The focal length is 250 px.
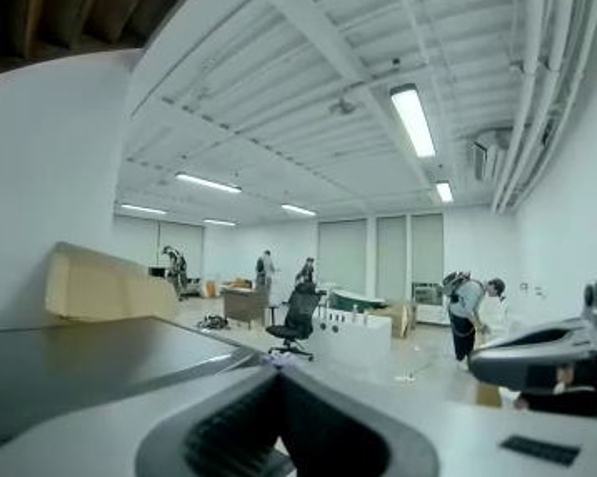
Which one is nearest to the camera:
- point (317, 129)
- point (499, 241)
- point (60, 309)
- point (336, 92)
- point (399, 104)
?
point (60, 309)

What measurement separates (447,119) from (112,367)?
310.5cm

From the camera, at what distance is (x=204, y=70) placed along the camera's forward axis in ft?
5.73

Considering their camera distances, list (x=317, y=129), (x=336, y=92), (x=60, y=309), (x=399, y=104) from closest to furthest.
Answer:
(x=60, y=309), (x=399, y=104), (x=336, y=92), (x=317, y=129)

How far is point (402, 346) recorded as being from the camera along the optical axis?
381.2 centimetres

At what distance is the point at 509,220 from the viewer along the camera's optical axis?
4.26 meters

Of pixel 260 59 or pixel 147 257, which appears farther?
pixel 147 257

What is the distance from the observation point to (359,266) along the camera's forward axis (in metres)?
4.99

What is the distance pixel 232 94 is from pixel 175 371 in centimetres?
234.7

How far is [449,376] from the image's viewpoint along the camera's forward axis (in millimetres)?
2622

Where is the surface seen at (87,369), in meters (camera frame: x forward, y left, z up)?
(0.365, 0.413, -0.261)

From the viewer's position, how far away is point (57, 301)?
62.3cm

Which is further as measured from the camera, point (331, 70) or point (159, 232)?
point (159, 232)

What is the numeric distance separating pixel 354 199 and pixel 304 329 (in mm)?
2659

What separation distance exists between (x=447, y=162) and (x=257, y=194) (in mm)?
3147

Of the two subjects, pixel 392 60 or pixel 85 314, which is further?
pixel 392 60

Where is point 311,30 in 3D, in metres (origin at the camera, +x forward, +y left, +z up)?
(1.215, -0.091, 1.196)

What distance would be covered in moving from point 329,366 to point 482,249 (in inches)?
148.97

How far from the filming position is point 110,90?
1.24 meters

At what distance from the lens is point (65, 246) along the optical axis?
106.4 centimetres

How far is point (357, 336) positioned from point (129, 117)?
3.52 m

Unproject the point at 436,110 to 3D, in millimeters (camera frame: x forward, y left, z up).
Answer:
(2197, -1371, 1256)

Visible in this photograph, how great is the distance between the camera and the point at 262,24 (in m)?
1.35
